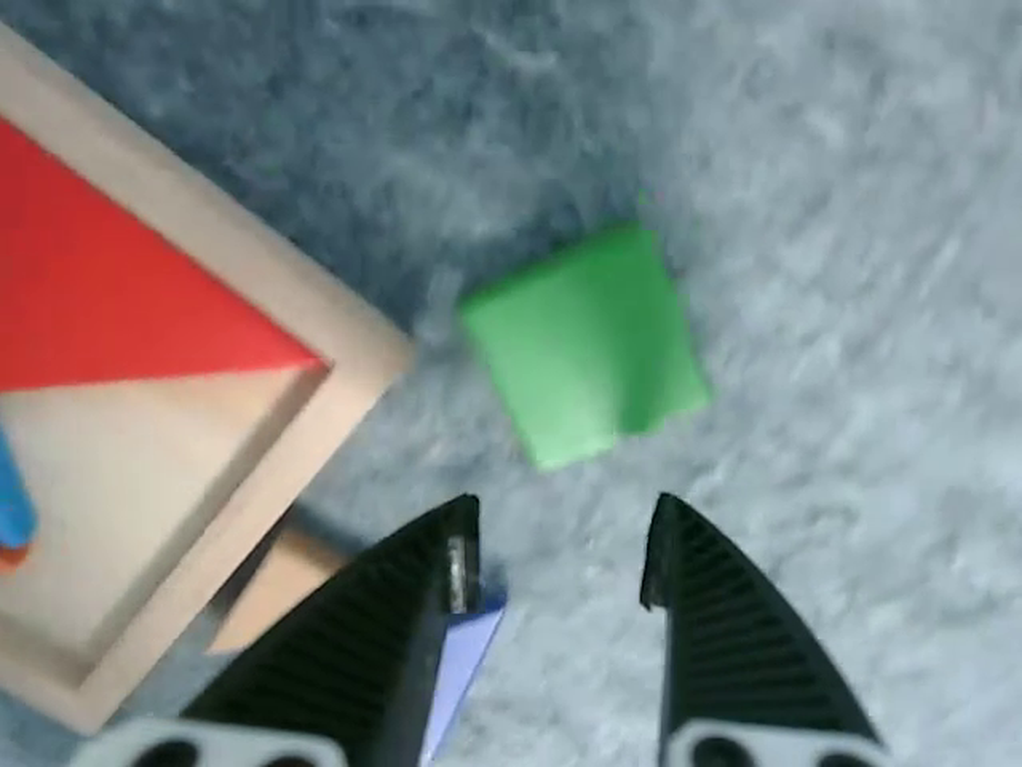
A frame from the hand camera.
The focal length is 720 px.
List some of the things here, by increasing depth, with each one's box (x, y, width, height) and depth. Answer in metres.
red triangle block: [0, 118, 318, 273]; 0.123 m
green square block: [460, 225, 249, 243]; 0.126 m
wooden puzzle tray: [0, 26, 410, 704]; 0.128 m
blue puzzle piece: [0, 431, 37, 117]; 0.144 m
orange wooden block: [0, 546, 30, 28]; 0.147 m
purple block: [420, 599, 86, 166]; 0.159 m

